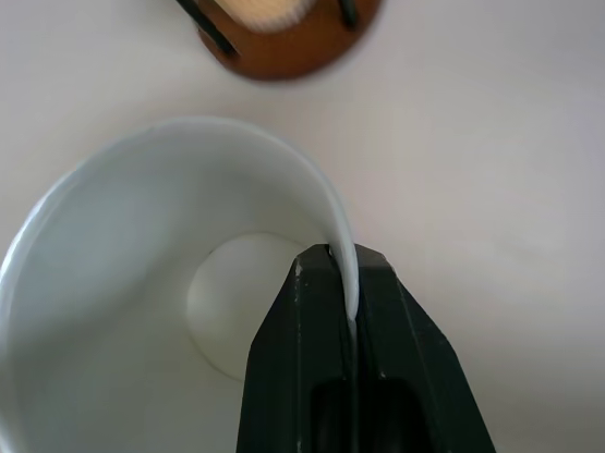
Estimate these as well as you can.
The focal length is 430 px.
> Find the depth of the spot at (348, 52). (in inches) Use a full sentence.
Judging by eye, the spot at (348, 52) is 8.5 in from the camera.
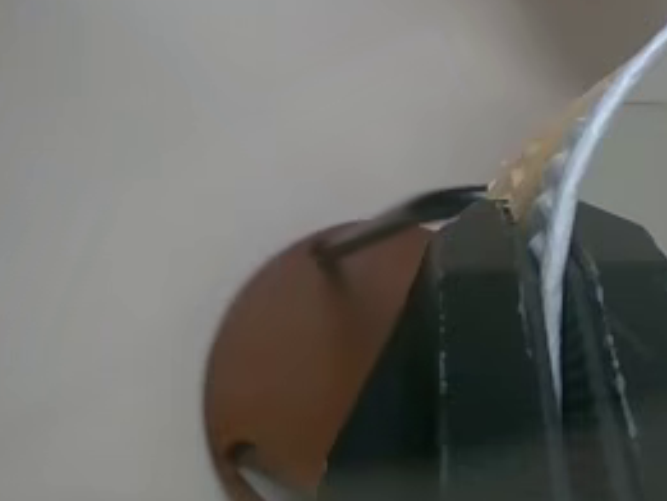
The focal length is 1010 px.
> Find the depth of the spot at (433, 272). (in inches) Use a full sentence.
Judging by eye, the spot at (433, 272) is 3.0 in from the camera.
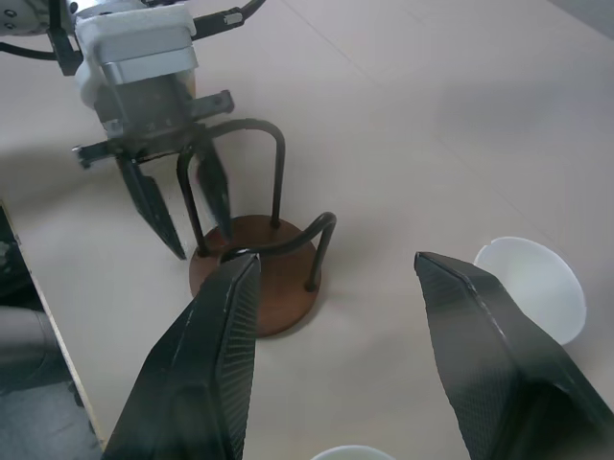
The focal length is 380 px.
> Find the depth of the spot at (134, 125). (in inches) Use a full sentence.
Judging by eye, the spot at (134, 125) is 7.2 in from the camera.
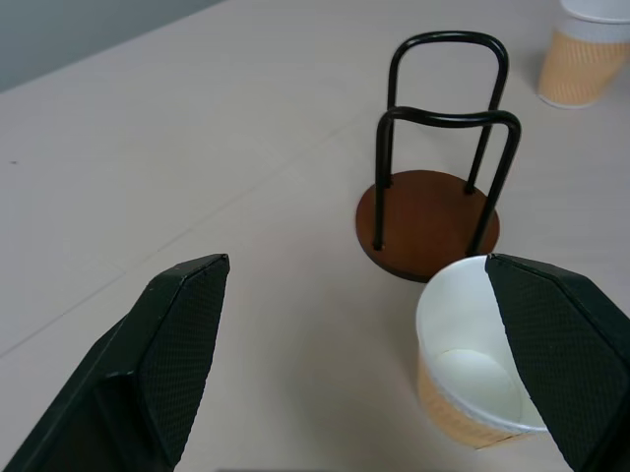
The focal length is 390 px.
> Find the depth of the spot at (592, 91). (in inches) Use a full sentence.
Judging by eye, the spot at (592, 91) is 14.0 in from the camera.
